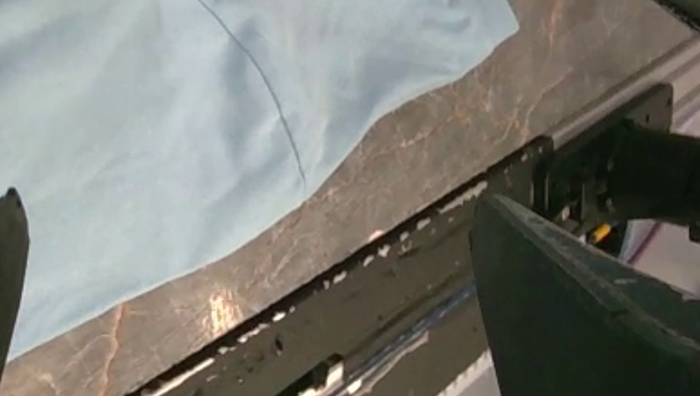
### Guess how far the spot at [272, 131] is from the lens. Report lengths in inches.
Estimated at 12.6 inches.

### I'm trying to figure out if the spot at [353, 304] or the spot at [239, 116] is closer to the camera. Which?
The spot at [239, 116].

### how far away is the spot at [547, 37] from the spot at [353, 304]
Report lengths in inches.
It comes to 8.4 inches.

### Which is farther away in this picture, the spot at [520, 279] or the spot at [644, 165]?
The spot at [644, 165] is more distant.

